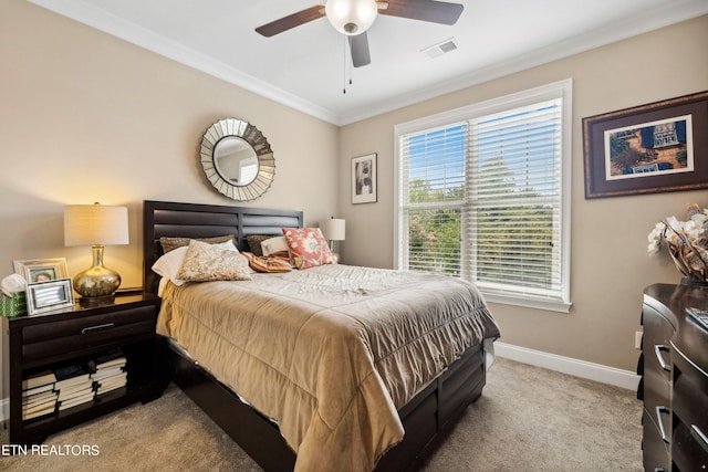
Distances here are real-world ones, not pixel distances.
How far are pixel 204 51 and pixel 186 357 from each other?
2.65 meters

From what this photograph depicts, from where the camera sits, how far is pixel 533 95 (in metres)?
2.75

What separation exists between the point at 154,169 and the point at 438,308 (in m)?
2.61

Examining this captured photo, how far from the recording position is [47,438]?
5.74 ft

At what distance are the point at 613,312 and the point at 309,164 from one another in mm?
3488

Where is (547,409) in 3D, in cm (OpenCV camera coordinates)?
(133, 120, 205)

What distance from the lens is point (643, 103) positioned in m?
2.25

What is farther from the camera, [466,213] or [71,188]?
[466,213]

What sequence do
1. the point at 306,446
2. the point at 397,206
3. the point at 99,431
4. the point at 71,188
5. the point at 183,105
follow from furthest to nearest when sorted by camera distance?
the point at 397,206 > the point at 183,105 > the point at 71,188 > the point at 99,431 > the point at 306,446

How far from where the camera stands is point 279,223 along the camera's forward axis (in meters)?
3.50

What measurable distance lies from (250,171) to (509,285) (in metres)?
2.94

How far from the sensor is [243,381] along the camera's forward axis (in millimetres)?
1438

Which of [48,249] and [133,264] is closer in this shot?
[48,249]

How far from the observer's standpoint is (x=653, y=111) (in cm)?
221

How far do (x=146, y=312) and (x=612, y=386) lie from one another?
11.8ft

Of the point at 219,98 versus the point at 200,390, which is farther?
the point at 219,98

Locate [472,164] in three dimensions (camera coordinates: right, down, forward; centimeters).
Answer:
(125, -76, 314)

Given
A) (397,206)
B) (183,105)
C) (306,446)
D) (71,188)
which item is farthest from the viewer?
(397,206)

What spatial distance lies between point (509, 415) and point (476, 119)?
2.66 m

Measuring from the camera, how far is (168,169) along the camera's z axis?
2699 mm

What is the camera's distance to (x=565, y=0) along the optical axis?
2082 mm

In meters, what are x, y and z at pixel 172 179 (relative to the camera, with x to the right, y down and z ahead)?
(-1.66, -0.52, 2.72)

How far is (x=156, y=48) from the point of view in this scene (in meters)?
2.57
